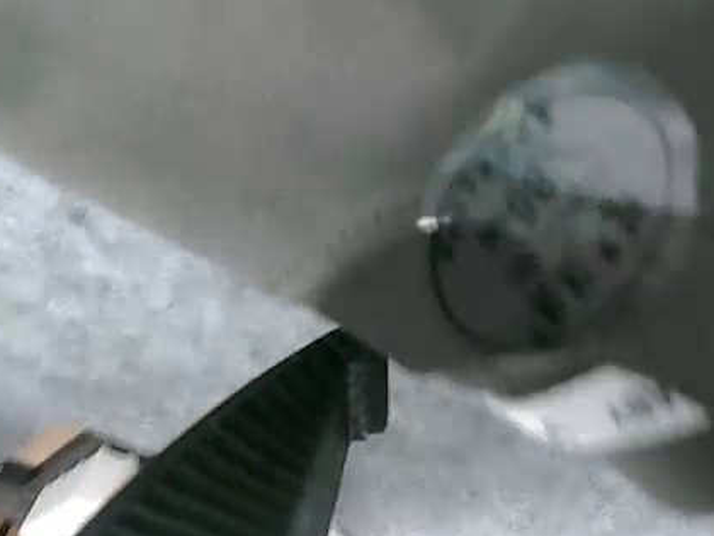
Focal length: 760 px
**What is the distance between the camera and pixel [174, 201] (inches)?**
About 5.1 in from the camera.

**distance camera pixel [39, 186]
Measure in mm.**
I'd estimate 145 mm.

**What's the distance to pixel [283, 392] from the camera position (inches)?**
4.4 in, roughly.

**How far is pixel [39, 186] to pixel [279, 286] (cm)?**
About 4.7 cm, straight-line.

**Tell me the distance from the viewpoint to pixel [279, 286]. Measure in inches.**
Pixel [279, 286] sits about 5.4 in away.

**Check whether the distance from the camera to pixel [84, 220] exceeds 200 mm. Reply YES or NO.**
NO

